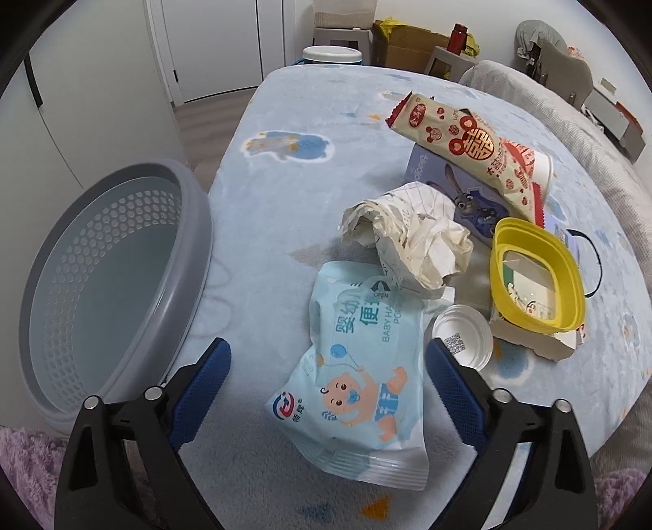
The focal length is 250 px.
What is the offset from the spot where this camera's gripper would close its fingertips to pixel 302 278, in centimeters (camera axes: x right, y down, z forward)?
(-1.4, -3.5, 1.4)

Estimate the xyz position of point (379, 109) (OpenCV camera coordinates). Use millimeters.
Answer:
(66, -213, 261)

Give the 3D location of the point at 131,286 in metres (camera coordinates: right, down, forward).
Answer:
(-0.289, 0.012, 0.288)

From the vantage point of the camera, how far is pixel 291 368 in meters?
0.120

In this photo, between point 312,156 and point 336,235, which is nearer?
point 336,235

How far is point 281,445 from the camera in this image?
101 millimetres

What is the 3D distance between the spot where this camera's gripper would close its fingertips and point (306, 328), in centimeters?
1.4

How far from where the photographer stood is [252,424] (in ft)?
0.345

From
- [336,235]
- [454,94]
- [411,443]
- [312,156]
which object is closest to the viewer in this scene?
[411,443]

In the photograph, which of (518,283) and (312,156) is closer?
(518,283)

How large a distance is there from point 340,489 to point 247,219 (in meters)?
0.174

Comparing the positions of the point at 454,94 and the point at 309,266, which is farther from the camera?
the point at 454,94

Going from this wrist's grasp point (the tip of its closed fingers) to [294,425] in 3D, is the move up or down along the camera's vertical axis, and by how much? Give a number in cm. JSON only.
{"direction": "down", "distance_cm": 3.0}

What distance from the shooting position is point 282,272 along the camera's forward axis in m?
0.146

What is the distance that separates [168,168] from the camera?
0.169 metres

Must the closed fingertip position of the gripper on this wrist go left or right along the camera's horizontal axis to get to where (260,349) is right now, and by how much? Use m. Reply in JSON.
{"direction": "left", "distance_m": 0.035}

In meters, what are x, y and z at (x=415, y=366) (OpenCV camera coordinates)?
(0.041, 0.040, 0.105)

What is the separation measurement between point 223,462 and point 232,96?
189.4cm

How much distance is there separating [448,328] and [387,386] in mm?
57

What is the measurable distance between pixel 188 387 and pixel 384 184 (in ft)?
0.615

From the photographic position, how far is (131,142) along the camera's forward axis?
0.462 meters

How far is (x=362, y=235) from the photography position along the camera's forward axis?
0.432 ft

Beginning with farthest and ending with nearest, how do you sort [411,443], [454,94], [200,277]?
[454,94], [200,277], [411,443]

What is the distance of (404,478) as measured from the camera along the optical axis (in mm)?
86

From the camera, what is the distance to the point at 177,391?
0.069 metres

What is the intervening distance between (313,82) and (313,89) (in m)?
0.036
